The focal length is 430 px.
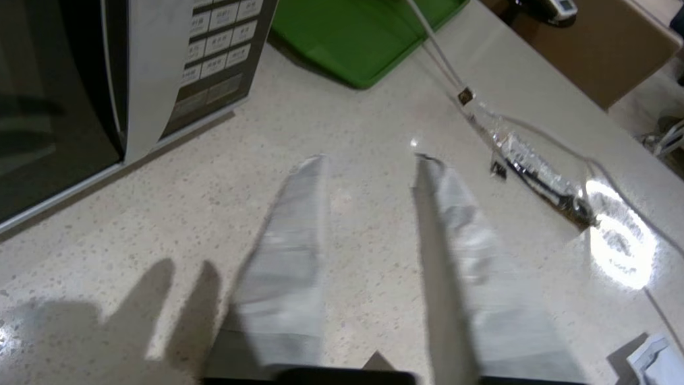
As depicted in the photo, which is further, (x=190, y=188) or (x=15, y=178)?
(x=190, y=188)

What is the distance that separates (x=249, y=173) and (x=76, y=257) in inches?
5.83

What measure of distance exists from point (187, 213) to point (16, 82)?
0.177 meters

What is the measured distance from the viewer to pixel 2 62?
0.158 meters

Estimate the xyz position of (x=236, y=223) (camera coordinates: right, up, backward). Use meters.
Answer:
(-0.086, -0.025, -0.344)

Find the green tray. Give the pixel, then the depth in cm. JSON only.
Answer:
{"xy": [362, 25], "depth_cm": 57.2}

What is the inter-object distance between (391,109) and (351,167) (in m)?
0.119

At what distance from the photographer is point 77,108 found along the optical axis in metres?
0.204

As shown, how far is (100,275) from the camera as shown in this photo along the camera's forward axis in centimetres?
28.4

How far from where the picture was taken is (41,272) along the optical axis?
0.271m

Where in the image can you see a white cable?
[432, 36]

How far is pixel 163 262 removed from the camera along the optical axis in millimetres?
305

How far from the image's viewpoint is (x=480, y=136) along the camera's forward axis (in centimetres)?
54.6

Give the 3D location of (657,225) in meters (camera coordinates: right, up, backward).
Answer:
(0.436, -0.045, -0.595)

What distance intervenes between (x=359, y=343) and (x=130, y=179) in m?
0.219

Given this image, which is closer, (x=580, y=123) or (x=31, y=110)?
(x=31, y=110)

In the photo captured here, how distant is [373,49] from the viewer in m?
0.557

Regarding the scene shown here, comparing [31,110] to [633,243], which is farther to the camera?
[633,243]

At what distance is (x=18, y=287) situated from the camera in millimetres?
262
